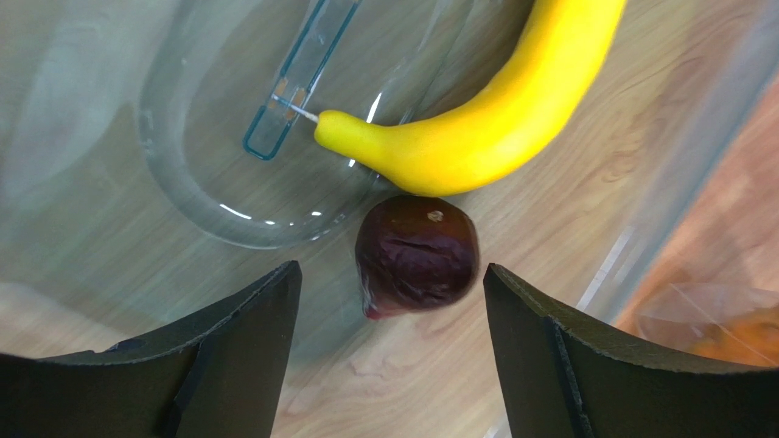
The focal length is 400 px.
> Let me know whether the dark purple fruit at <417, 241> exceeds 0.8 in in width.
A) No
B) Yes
B) Yes
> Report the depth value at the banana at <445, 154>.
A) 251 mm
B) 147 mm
B) 147 mm
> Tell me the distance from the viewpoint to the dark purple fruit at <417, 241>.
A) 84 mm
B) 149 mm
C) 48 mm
B) 149 mm
